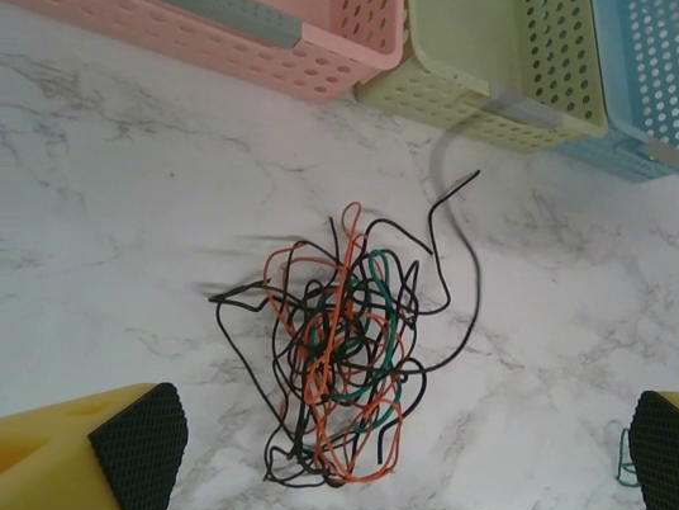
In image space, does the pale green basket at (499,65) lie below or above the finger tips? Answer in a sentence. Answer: The pale green basket at (499,65) appears above the finger tips in the picture.
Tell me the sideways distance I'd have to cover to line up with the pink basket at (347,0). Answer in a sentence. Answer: My estimate is 47 millimeters to the left.
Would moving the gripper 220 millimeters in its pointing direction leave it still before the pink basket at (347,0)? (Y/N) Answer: Y
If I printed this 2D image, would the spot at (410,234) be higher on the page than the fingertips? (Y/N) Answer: Y.
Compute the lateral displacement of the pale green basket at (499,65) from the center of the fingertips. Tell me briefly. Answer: 83 millimeters to the right, roughly.
